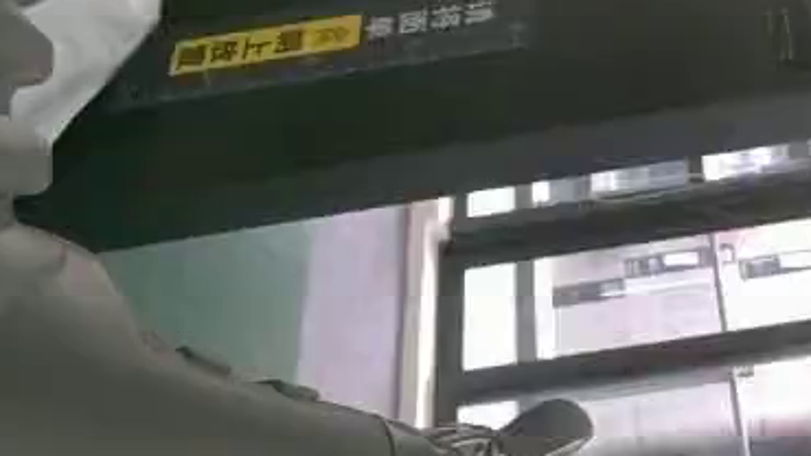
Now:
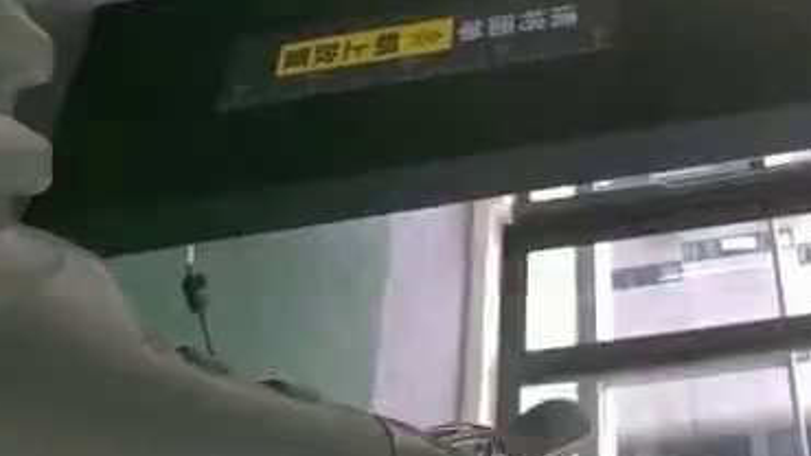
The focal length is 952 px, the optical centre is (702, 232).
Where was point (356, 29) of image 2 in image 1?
[257, 26]
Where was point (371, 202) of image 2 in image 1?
[279, 208]
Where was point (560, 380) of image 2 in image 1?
[497, 398]
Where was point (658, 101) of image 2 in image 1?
[579, 100]
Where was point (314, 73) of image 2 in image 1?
[210, 71]
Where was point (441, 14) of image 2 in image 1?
[350, 10]
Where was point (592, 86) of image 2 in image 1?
[510, 84]
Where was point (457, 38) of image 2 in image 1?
[365, 35]
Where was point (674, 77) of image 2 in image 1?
[595, 75]
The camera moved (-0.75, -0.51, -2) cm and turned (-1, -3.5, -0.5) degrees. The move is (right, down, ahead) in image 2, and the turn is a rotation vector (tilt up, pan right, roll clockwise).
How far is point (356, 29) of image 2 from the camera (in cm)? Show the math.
In image 1: (257, 26)
Lens distortion: small
Without the rotation = (257, 26) rotated by (1, 3.5, 0.5) degrees = (326, 11)
Disparity in x = 326 - 356 = -30 px
Pixels from centre = 326 - 702 = -376 px
Depth = (focal length · move right - pixels from centre · move ahead) / disparity = (952 · (-0.75) - (-376) · (-2)) / (-30) = (-714 - 752) / (-30) = -1466 / (-30) = 48.9 cm
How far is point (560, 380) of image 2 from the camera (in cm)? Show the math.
In image 1: (497, 398)
Lens distortion: small
Without the rotation = (497, 398) rotated by (1, 3.5, 0.5) degrees = (556, 378)
Disparity in x = 556 - 560 = -4 px, too small to triangulate
Estimated depth ≈ 320.3 cm
